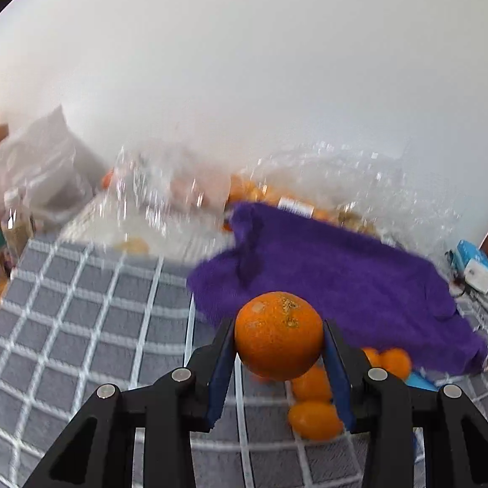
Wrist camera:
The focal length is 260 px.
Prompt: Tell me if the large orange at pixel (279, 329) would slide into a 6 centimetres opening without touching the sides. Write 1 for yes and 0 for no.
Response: 1

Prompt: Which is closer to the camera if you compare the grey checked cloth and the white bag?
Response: The grey checked cloth

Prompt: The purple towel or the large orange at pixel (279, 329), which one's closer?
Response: The large orange

